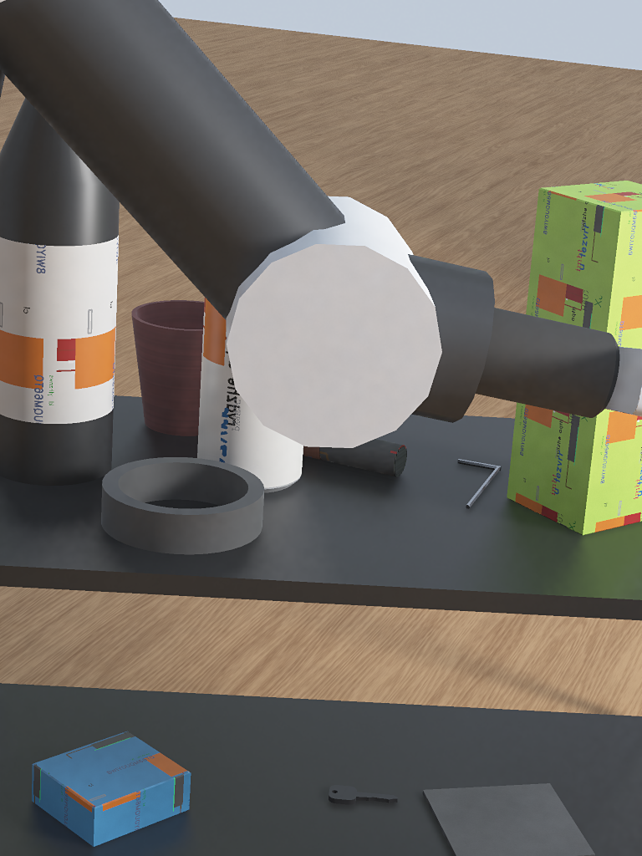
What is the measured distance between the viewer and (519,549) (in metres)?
1.07

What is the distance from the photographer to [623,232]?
1.04 m

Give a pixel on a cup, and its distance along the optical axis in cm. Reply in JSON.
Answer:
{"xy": [170, 364], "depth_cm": 120.1}

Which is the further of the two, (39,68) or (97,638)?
(97,638)

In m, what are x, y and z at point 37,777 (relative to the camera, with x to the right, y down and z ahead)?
(-0.186, 0.229, 1.200)

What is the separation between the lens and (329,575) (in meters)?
1.02

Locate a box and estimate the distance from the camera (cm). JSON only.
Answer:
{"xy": [597, 294], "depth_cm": 106.0}

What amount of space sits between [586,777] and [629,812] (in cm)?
5.1

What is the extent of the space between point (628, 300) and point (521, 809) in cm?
37.7

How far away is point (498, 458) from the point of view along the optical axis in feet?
4.01

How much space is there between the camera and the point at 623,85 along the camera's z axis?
481.6 cm

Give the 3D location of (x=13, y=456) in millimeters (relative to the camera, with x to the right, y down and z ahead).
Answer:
(-188, 18, 1120)

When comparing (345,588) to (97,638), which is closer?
(345,588)

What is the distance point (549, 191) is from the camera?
1081mm

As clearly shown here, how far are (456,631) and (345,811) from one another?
0.34 metres

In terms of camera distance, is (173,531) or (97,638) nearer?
(173,531)

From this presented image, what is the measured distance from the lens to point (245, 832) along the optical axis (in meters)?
1.19

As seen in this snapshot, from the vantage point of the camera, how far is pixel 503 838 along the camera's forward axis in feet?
3.93

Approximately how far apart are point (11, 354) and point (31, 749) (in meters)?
0.32
